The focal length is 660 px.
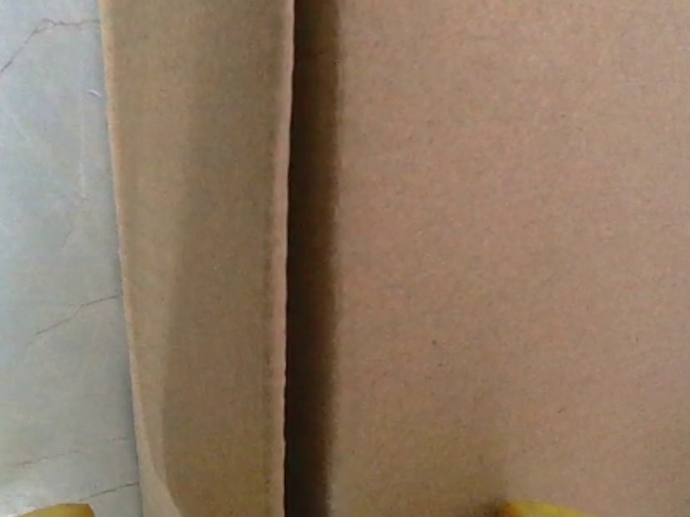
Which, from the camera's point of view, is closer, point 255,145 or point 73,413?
point 255,145

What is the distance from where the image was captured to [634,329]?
0.119m

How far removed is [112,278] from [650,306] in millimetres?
95

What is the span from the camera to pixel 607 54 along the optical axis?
100 mm

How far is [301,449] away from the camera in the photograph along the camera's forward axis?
0.259ft

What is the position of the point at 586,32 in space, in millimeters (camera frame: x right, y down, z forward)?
(33, -31, 96)

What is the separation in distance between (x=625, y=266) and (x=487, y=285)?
0.116 feet

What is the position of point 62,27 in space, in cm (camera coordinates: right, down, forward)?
(-4.0, -3.3, 9.2)

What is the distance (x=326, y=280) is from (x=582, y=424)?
6.4 centimetres

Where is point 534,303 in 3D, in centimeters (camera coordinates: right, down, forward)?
(2.8, 0.7, 9.9)

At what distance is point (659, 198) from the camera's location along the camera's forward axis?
116 millimetres

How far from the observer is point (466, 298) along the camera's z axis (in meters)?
0.089

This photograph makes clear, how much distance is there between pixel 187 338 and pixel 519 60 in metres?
0.057

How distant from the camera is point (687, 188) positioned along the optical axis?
4.79 inches

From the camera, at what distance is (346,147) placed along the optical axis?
7.3cm

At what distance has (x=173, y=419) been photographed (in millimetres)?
96

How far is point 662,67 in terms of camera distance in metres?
0.109

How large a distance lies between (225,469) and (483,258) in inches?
1.75

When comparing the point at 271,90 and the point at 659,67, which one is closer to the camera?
the point at 271,90

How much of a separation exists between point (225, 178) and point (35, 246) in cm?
3.8

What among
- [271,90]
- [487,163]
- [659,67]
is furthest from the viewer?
[659,67]

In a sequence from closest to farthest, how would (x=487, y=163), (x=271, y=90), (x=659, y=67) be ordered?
(x=271, y=90) → (x=487, y=163) → (x=659, y=67)
